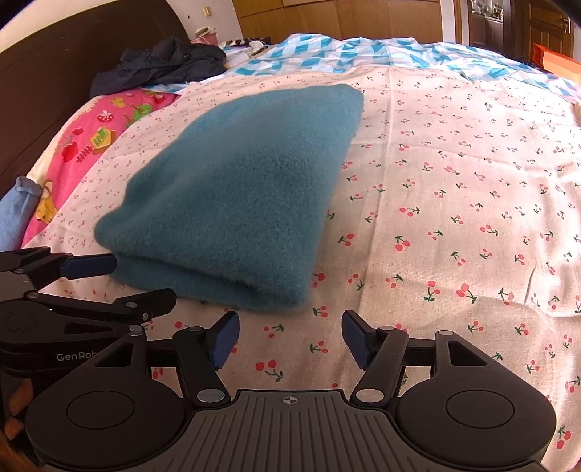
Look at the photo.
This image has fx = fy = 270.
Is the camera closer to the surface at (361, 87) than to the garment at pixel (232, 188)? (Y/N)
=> N.
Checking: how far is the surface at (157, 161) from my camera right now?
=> 25 cm.
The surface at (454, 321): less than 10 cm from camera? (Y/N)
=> N.
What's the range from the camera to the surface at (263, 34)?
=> 175 cm.
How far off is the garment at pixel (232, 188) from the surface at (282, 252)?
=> 6 cm.
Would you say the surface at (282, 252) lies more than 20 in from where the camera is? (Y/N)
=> N.
